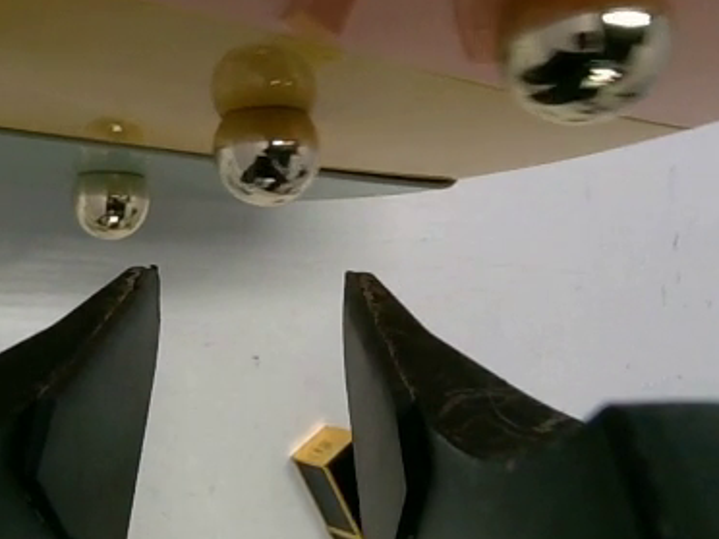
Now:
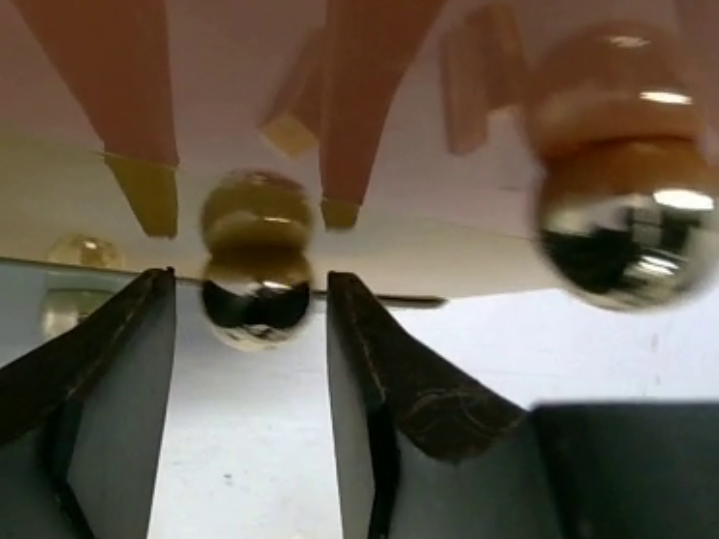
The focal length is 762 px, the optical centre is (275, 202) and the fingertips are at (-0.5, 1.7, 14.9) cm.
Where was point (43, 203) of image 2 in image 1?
[67, 84]
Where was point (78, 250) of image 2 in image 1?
[105, 131]
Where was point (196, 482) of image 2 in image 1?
[224, 361]
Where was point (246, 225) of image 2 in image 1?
[252, 89]
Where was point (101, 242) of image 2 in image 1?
[125, 124]
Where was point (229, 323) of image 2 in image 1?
[241, 179]
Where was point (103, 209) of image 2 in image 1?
[123, 90]
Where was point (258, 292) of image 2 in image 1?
[266, 151]
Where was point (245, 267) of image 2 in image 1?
[253, 126]
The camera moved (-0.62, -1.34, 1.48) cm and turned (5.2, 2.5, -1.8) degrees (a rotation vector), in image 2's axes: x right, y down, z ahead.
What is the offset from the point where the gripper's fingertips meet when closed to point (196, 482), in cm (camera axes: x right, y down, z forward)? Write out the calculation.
In image 1: (224, 361)
Lens distortion: small
Without the rotation = (224, 361) rotated by (-5.2, -2.5, 1.8) degrees = (183, 433)
Disparity in y = 433 − 482 = -49 px
Pixels from centre = 433 − 202 = 231 px
Depth = (focal length × move down − pixels from centre × move ahead) / disparity = (762 × (-1.34) − 231 × 1.48) / (-49) = (-1021.08 − 341.88) / (-49) = -1362.96 / (-49) = 27.8 cm
Right of the camera = (x − centre x) × depth / focal length = (196 − 275) × 27.8 / 762 = -2.9 cm
Down from the camera = (y − centre y) × depth / focal length = (482 − 202) × 27.8 / 762 = 10.2 cm
From the fingertips = (right, down, depth) − fingertips = (-2.9, 10.2, 27.8) − (-0.5, 1.7, 14.9) = (-2.4, 8.5, 12.9) cm
Would the fingertips close on that exact spot? no
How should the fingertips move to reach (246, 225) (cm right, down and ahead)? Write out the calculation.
In image 1: (252, 89)
Lens distortion: small
Without the rotation = (252, 89) rotated by (-5.2, -2.5, 1.8) degrees = (221, 158)
Disparity in y = 158 − 225 = -67 px
Pixels from centre = 158 − 202 = -44 px
Depth = (focal length × move down − pixels from centre × move ahead) / disparity = (762 × (-1.34) − (-44) × 1.48) / (-67) = (-1021.08 − (-65.12)) / (-67) = -955.96 / (-67) = 14.3 cm
Right of the camera = (x − centre x) × depth / focal length = (246 − 275) × 14.3 / 762 = -0.5 cm
Down from the camera = (y − centre y) × depth / focal length = (225 − 202) × 14.3 / 762 = 0.4 cm
From the fingertips = (right, down, depth) − fingertips = (-0.5, 0.4, 14.3) − (-0.5, 1.7, 14.9) = (0.0, -1.3, -0.6) cm
Would the fingertips close on that exact spot? maybe
